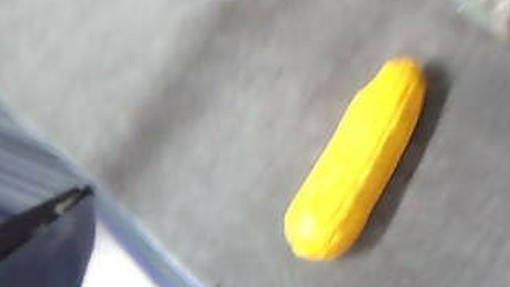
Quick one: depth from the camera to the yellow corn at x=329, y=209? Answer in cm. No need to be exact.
42cm
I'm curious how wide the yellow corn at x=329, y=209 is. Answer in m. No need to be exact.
0.04m
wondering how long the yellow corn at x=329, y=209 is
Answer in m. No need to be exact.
0.13m
